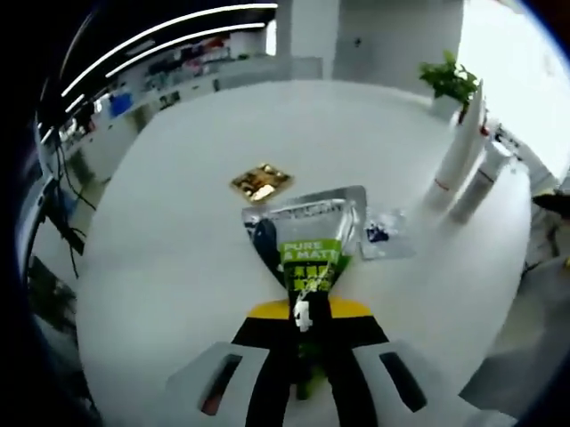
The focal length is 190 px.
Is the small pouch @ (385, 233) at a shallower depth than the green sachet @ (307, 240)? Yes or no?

no

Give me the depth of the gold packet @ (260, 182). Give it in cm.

~23.6 cm

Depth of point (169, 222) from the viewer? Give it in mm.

~189 mm

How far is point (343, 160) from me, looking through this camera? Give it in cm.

~27.7 cm

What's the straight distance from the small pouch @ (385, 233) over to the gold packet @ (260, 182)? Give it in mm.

~162 mm

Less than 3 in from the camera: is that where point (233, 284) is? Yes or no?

no

